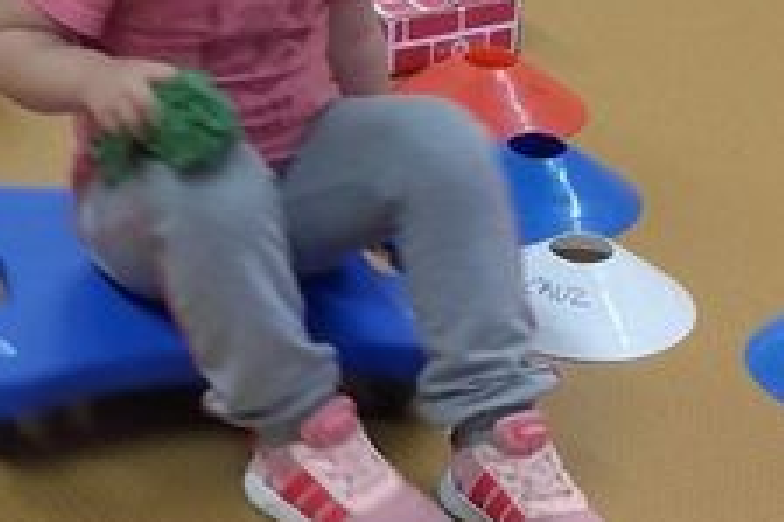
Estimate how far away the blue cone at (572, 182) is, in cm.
203.3
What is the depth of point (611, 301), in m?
1.865
